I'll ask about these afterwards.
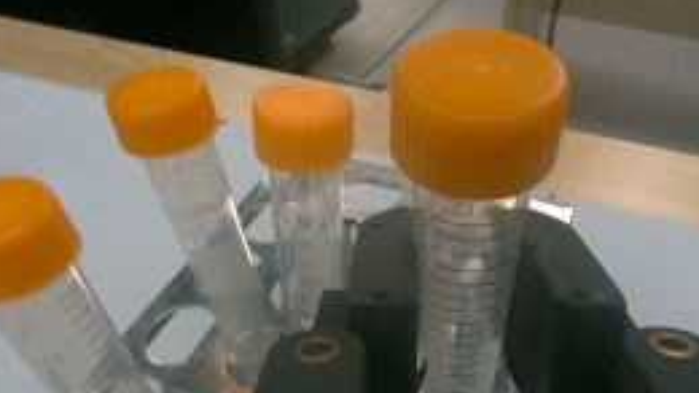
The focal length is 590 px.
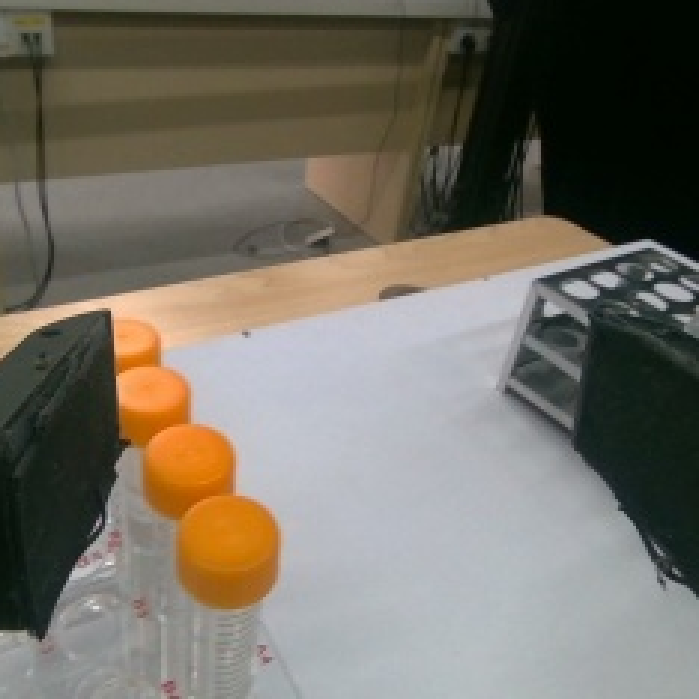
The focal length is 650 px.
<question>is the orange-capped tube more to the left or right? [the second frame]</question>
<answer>Left.</answer>
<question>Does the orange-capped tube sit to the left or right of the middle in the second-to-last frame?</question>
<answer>Right.</answer>
